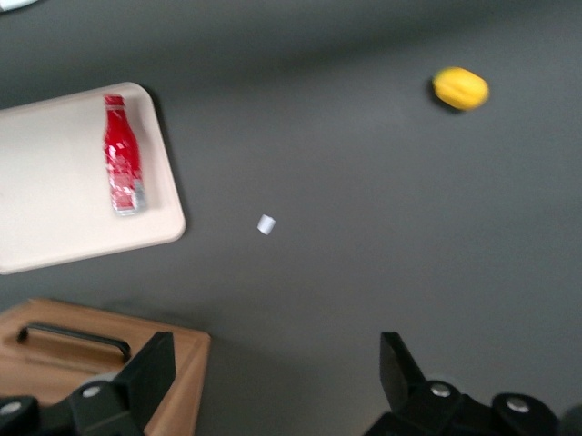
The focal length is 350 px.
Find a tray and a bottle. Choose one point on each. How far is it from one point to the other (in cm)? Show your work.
Tray: at (59, 218), depth ≈ 61.6 cm
Bottle: at (122, 149), depth ≈ 56.2 cm
Gap in the image plane ≈ 17.9 cm
Depth gap = 61.6 − 56.2 = 5.4 cm
Total distance = √(gap in the image plane² + depth gap²) = √(17.9² + 5.4²) = 18.7 cm
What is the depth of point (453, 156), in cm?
58.8
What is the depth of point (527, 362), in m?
0.652
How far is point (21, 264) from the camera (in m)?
0.634
